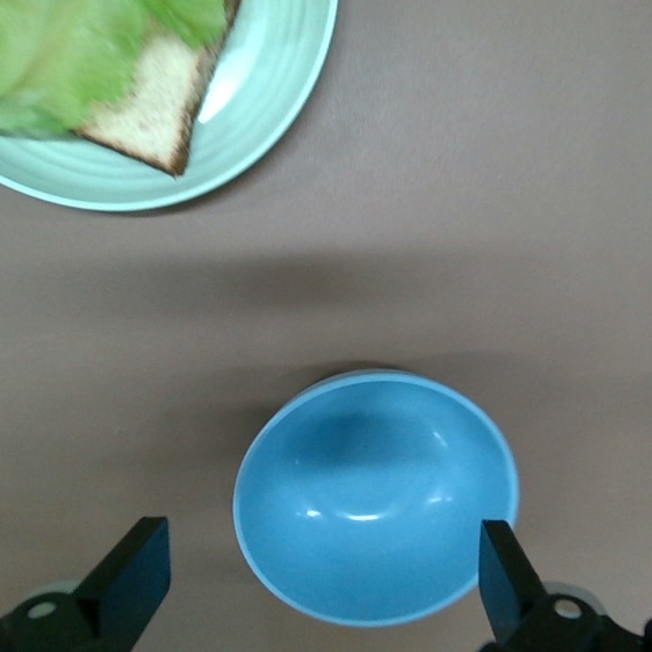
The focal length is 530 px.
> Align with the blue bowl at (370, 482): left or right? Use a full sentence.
In this image, the blue bowl at (370, 482) sits on the gripper's right.
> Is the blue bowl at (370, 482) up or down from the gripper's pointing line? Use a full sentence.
For pointing at the blue bowl at (370, 482), the required vertical shift in the gripper's own frame is down.
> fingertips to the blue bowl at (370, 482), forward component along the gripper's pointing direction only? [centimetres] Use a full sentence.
The approach depth from the fingertips to the blue bowl at (370, 482) is about 11.9 centimetres.
